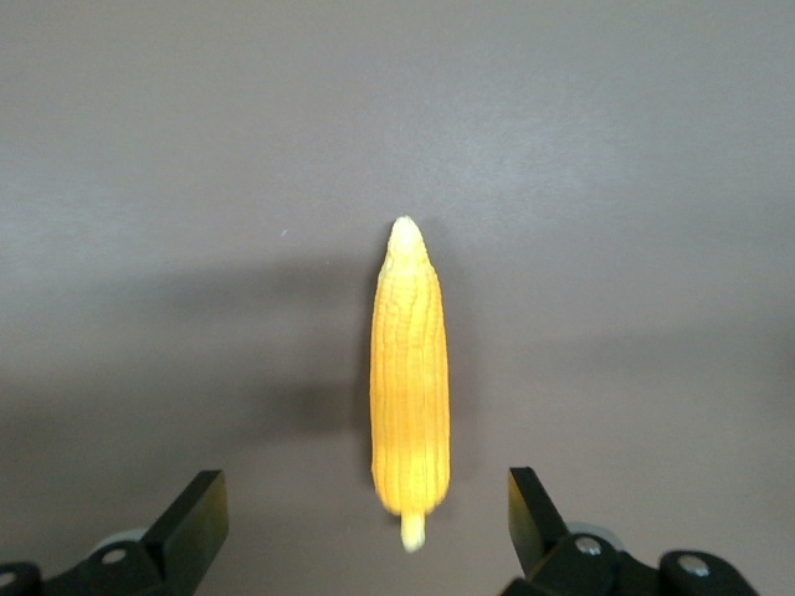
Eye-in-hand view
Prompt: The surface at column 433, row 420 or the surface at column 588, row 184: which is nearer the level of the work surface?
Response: The surface at column 588, row 184

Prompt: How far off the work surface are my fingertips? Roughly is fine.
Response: 6 inches

